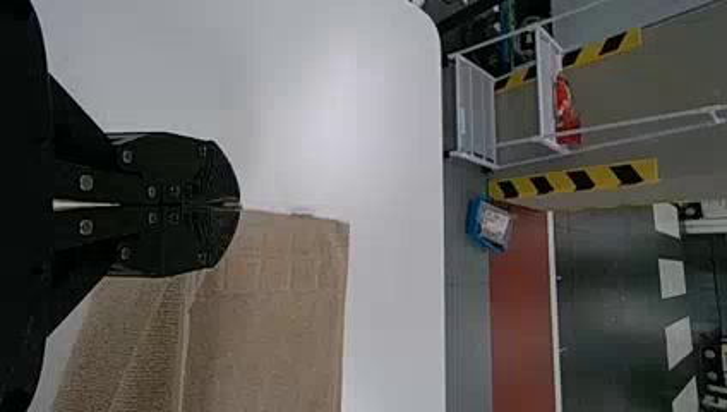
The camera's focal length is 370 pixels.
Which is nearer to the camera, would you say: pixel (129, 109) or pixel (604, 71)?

pixel (129, 109)

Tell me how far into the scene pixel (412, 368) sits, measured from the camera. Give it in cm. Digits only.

43.3

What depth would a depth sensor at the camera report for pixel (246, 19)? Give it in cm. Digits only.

33.3

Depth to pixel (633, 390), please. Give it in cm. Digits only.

373.5

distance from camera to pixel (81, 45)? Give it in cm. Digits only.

24.9

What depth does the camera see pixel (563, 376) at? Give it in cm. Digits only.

264.0

